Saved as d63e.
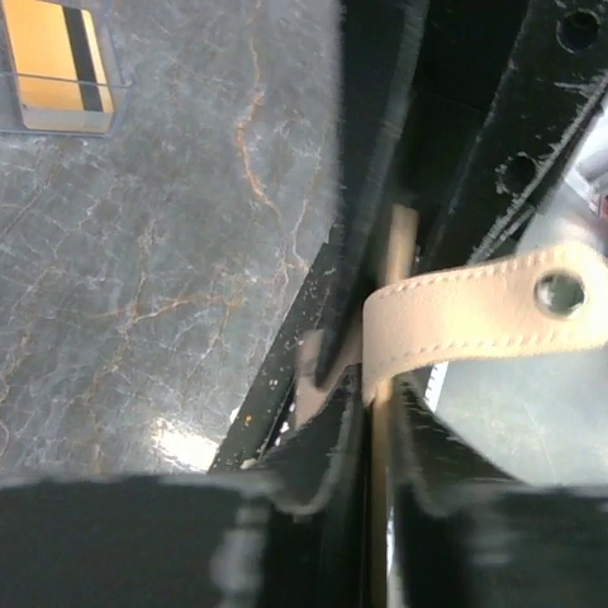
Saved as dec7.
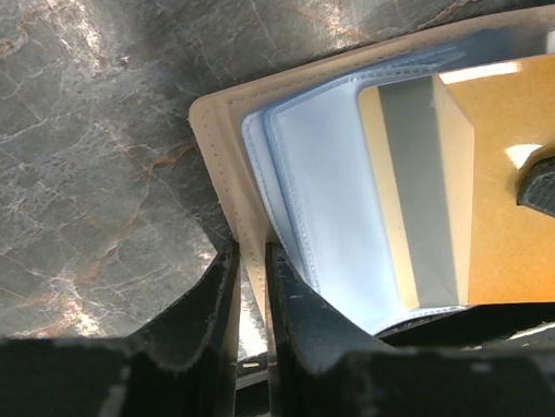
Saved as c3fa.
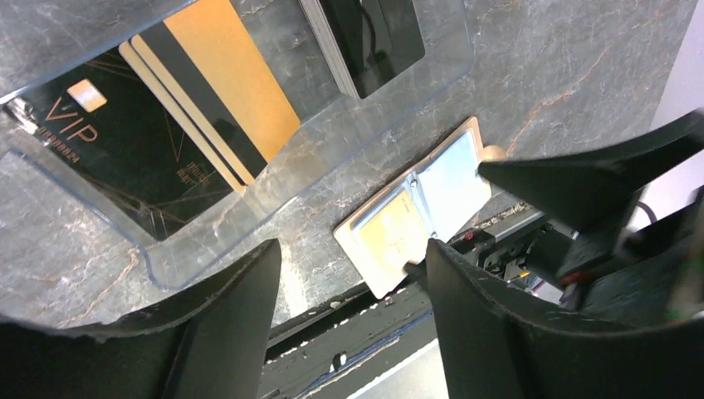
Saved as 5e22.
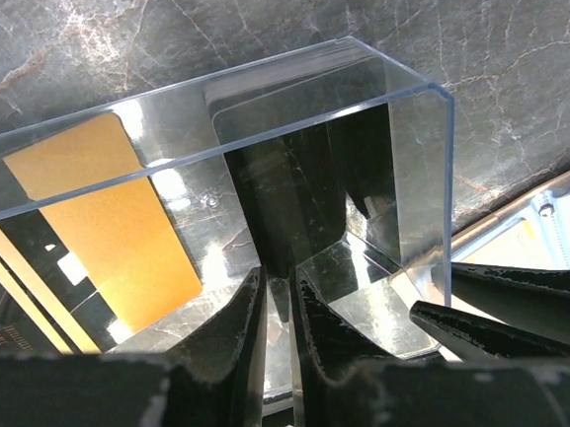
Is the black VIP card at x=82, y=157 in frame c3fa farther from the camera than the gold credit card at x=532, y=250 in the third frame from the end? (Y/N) Y.
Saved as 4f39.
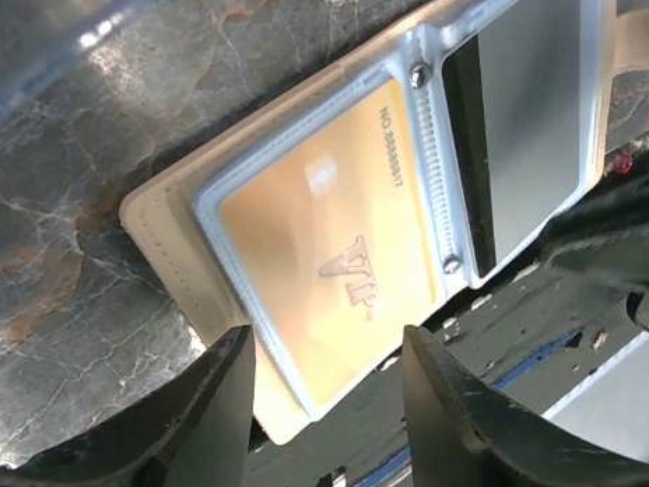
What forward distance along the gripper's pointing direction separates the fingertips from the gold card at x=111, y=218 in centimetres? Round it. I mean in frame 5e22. 2 cm.
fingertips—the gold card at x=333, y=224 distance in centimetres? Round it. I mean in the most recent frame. 3 cm.
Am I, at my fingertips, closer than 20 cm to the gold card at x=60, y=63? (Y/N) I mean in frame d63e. N.
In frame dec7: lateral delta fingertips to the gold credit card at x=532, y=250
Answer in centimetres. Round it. Right by 8 cm.
